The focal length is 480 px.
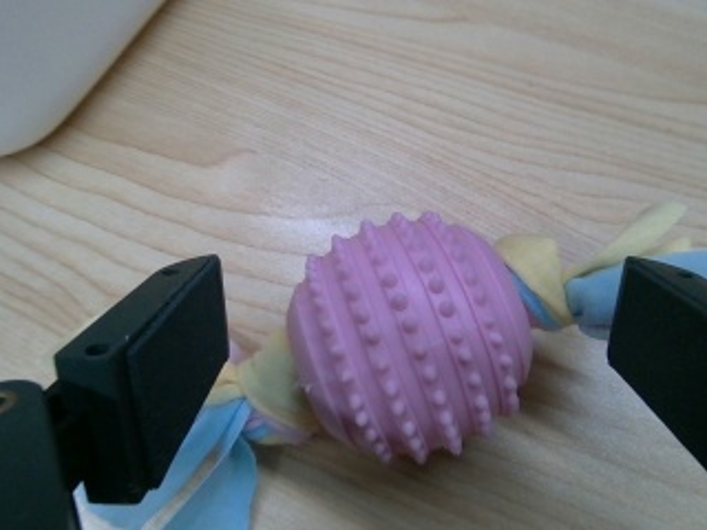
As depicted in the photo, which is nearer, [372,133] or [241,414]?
[241,414]

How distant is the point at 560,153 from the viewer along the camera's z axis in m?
0.169

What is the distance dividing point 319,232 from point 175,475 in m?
0.082

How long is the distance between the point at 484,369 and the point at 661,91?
153 millimetres

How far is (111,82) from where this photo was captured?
0.190 metres

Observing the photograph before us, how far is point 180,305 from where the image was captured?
0.262 feet

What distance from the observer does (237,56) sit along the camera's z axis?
0.634 ft

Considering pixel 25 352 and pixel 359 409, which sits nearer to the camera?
pixel 359 409

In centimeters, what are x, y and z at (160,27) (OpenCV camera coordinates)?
(-7.9, -9.8, 20.1)

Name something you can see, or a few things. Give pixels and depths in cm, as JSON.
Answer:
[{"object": "pink knobbed ball toy", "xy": [409, 332], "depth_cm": 8.9}]

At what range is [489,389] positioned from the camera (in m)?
0.095

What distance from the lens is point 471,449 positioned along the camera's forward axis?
0.131 meters

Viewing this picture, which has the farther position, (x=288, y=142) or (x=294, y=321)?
(x=288, y=142)

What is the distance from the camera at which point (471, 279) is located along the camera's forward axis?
94mm

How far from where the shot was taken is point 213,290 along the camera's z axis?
3.68 inches

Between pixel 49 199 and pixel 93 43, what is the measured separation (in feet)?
0.184

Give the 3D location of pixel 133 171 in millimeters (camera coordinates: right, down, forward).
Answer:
(-77, -33, 173)

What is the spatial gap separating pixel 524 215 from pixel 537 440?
7.2 centimetres
